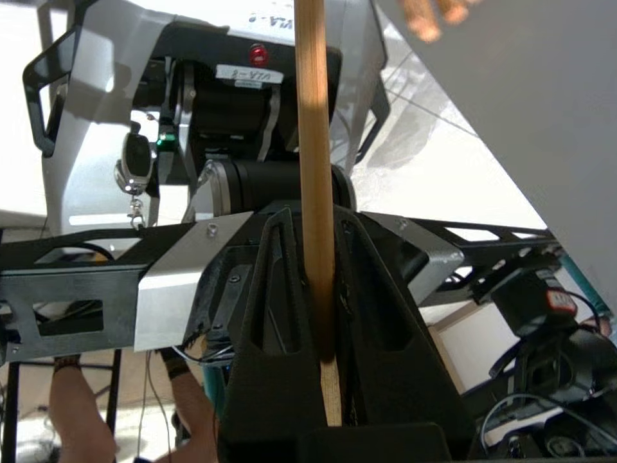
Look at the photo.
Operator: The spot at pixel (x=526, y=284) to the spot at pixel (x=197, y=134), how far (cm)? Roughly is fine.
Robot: 54
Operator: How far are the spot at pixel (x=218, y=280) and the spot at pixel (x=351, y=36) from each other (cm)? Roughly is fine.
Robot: 42
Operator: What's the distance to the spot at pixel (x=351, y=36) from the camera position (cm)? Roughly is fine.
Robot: 60
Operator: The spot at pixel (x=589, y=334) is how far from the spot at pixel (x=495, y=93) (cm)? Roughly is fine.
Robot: 50
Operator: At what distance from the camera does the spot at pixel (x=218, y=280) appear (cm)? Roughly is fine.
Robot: 39
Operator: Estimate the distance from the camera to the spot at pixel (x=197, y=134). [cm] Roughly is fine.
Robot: 69
